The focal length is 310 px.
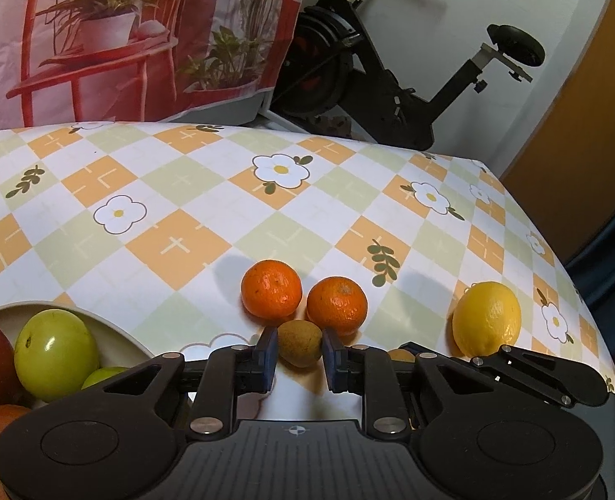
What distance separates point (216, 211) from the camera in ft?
0.78

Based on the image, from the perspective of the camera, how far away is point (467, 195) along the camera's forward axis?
0.39 m

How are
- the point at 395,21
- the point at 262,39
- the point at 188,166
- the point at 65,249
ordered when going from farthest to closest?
the point at 395,21, the point at 262,39, the point at 188,166, the point at 65,249

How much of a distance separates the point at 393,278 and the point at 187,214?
0.17 meters

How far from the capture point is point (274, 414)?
0.506ft

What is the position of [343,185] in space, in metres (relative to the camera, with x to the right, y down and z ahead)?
(0.036, -0.065, 0.309)

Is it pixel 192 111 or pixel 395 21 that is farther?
pixel 395 21

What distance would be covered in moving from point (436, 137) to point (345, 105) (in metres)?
0.44

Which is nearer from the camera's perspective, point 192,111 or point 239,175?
point 239,175

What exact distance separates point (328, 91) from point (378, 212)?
3.365ft

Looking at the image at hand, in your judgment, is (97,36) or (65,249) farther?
(97,36)

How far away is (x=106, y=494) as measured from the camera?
0.105ft

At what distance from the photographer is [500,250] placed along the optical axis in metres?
0.33

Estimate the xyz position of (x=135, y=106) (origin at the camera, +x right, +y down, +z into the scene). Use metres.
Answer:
(-0.447, -0.382, 0.665)

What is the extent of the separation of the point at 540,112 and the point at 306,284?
1331mm

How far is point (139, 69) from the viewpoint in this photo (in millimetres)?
596

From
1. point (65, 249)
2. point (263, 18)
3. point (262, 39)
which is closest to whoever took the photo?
point (65, 249)

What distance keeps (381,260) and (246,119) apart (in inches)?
42.20

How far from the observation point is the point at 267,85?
3.556 feet

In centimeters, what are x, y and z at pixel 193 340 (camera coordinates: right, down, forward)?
(-6.6, 5.2, 16.8)

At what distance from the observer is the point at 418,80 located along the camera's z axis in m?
1.15

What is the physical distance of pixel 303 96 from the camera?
1.19 meters

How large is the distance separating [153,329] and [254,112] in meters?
1.16
